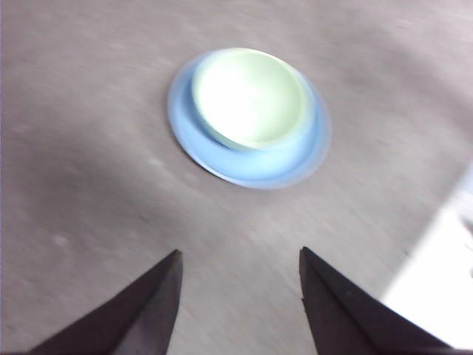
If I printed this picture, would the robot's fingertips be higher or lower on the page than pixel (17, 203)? Lower.
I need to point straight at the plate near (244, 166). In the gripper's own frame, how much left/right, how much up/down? Right by 0.2 centimetres / down by 6.2 centimetres.
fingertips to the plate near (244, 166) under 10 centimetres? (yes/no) No.
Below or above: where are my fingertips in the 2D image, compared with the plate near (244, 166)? Below.
